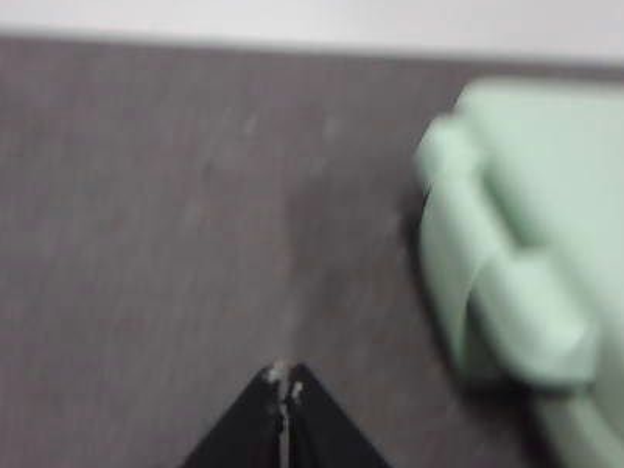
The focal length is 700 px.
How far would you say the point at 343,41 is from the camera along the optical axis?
0.710 meters

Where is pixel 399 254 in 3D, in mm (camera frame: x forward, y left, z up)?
(404, -49, -11)

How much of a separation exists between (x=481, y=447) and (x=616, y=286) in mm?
90

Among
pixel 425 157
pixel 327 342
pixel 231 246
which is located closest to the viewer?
pixel 327 342

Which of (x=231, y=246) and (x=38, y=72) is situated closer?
(x=231, y=246)

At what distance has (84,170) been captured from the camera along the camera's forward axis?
455 millimetres

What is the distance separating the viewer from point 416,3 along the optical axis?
2.283ft

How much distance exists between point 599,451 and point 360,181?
27.3 centimetres

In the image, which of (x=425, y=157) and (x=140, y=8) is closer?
(x=425, y=157)

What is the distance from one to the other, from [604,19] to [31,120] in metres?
0.557

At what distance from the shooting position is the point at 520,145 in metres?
0.335

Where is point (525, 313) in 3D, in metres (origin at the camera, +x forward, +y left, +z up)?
(0.243, -0.072, -0.027)

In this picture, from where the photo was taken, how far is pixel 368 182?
473 mm

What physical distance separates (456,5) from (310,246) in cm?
40.3

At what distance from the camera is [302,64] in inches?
25.89

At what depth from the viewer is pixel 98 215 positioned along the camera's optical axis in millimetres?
412

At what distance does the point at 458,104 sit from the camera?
39.0 cm

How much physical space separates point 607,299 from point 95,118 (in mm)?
397

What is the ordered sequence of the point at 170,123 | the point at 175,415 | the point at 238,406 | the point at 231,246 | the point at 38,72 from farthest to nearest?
the point at 38,72, the point at 170,123, the point at 231,246, the point at 175,415, the point at 238,406

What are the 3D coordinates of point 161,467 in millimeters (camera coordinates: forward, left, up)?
(271, 58, -89)

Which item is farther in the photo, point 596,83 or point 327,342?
point 596,83

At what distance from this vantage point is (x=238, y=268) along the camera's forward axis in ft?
1.252

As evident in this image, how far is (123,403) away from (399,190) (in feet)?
0.792
